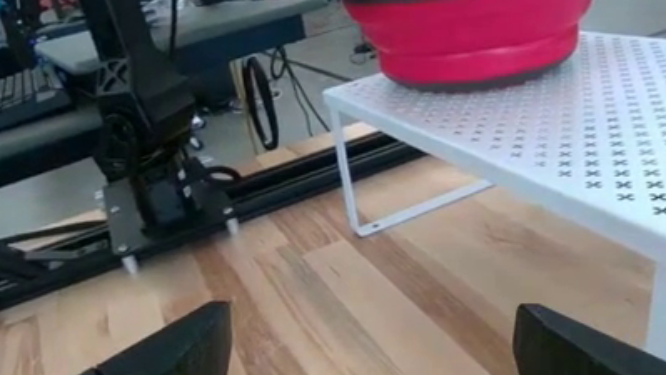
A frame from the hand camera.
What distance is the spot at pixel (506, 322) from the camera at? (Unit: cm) The spot at pixel (506, 322) sits about 35.9 cm away.
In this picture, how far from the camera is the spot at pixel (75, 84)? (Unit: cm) About 91.9 cm from the camera.
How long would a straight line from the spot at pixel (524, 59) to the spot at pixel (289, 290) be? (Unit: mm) roughly 245 mm
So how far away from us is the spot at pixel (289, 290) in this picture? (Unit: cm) It's 43.9 cm away.
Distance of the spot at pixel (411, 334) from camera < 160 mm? no
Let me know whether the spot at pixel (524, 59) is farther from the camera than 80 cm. no
